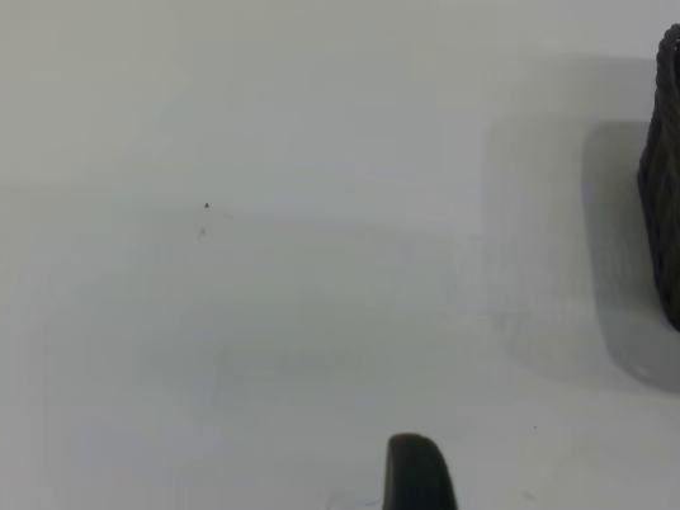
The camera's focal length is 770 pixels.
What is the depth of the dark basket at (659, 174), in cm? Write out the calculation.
True size ≈ 14.5 cm
Edges: (659, 48), (659, 293)
Apparent size = 293 − 48 = 245 px
Distance = focal length × true size ÷ apparent size = 770 × 14.5 ÷ 245 = 45.6 cm
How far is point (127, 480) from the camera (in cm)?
42.2
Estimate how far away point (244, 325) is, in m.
0.465
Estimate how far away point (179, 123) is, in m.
0.532
